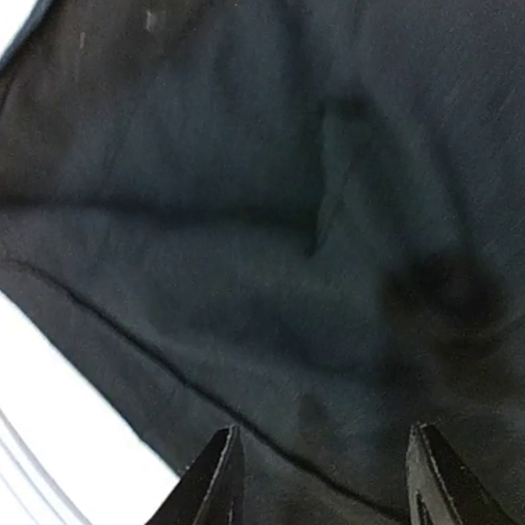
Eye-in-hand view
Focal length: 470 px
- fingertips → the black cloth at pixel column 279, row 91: 5 inches.
